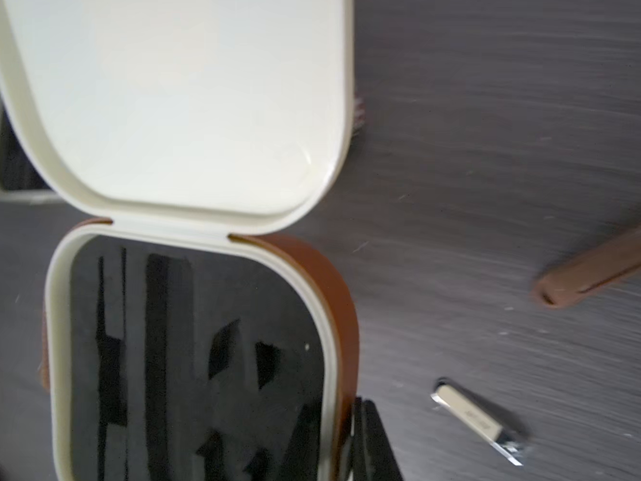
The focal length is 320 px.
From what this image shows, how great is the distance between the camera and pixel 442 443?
19.6cm

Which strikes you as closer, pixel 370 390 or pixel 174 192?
pixel 174 192

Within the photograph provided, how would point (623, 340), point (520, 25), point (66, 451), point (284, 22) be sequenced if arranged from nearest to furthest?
point (284, 22)
point (66, 451)
point (623, 340)
point (520, 25)

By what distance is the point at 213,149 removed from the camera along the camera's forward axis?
8.3 cm

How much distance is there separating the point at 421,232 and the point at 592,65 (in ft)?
0.478

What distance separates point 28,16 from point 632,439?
303 millimetres

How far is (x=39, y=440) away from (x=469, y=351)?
1.122ft

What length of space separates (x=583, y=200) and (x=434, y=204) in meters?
0.089

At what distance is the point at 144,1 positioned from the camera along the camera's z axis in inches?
3.10

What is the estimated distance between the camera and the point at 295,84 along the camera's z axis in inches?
2.86

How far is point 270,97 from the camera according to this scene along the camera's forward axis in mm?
76

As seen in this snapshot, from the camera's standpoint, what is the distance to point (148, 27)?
0.262 ft

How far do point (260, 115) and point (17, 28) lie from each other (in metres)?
0.069

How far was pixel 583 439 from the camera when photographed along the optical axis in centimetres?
17.4

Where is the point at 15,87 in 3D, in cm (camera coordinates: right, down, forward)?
(-8.1, -3.8, 9.2)

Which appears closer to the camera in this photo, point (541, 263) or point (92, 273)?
point (92, 273)

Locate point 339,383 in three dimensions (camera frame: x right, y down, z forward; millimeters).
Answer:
(5, 32, 79)

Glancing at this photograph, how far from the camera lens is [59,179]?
9.7 centimetres

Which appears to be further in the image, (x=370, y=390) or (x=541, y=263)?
(x=370, y=390)

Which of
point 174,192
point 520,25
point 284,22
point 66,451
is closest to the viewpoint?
point 284,22

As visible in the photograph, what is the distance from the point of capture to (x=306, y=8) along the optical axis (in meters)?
0.067

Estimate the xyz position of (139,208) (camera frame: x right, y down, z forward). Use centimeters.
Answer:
(-4.9, -0.8, 9.3)
